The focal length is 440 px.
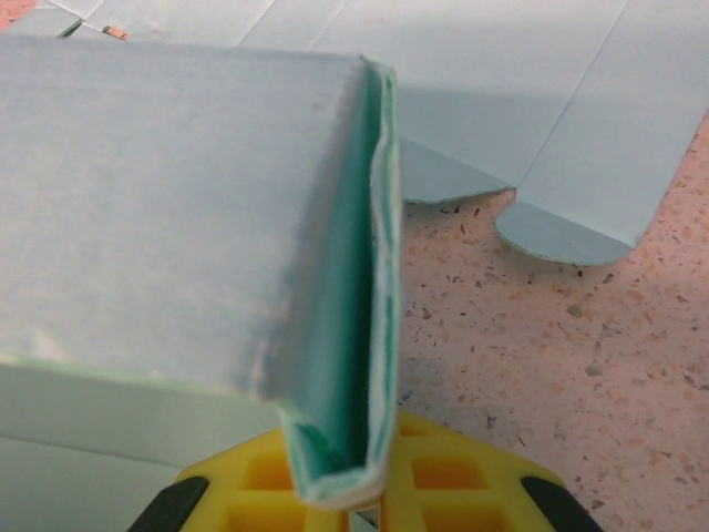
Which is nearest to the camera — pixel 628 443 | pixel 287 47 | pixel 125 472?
pixel 628 443

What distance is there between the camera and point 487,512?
58mm

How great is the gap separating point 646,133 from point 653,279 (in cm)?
5.1

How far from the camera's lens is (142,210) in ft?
0.211

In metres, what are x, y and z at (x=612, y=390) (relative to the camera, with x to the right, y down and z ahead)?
(0.070, 0.033, 0.117)

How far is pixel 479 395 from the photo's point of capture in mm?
124

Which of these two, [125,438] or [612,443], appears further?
[125,438]

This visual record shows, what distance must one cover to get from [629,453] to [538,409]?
0.077 ft

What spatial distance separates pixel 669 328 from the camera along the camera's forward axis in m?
0.119

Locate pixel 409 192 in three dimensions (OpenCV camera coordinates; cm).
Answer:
(1.8, -2.6, 14.7)

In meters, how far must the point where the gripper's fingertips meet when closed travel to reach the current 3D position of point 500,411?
0.048

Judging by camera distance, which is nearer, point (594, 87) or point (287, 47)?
point (594, 87)

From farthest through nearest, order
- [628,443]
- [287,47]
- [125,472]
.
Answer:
[287,47] → [125,472] → [628,443]

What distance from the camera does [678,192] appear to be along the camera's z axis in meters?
0.133

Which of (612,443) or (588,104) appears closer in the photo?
(612,443)

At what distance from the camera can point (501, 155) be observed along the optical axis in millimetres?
149

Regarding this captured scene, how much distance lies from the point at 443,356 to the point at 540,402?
29 mm

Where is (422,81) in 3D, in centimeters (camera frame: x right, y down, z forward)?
(2.6, -7.4, 16.8)

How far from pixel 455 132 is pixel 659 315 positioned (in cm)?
8.7

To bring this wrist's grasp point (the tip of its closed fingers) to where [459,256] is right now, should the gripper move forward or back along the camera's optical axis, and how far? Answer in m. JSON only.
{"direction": "forward", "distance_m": 0.047}

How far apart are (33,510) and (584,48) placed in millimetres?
244

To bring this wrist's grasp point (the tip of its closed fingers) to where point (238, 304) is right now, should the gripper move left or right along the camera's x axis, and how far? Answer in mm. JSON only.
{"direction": "left", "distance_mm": 16}

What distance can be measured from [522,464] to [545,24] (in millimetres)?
167

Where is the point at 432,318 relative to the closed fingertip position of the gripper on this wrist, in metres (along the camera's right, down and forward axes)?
(0.022, -0.020, 0.041)

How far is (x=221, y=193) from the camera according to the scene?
0.065m

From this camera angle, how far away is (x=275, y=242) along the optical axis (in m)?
0.060

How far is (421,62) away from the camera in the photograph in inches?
6.76
